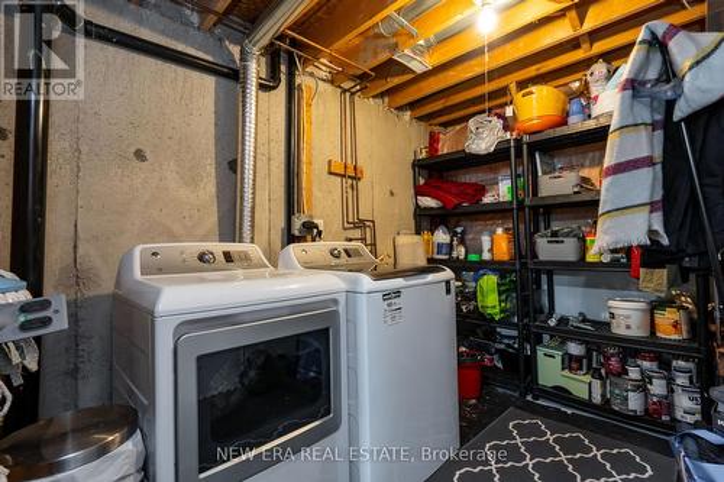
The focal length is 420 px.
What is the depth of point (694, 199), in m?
1.486
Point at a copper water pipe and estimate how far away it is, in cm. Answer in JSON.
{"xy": [329, 52], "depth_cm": 245.0}
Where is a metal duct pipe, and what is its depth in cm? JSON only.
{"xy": [246, 144], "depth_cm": 215.7}
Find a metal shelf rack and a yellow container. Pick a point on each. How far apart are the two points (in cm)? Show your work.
Metal shelf rack: pixel (588, 268), depth ≈ 257.8 cm
Yellow container: pixel (540, 109), depth ≈ 270.7 cm
Gap in the image plane ≈ 104.1 cm
Depth gap = 270.7 − 257.8 = 12.9 cm
Straight-line distance = √(gap in the image plane² + depth gap²) = √(104.1² + 12.9²) = 104.9 cm
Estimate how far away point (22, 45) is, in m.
1.672
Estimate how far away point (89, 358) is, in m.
1.839
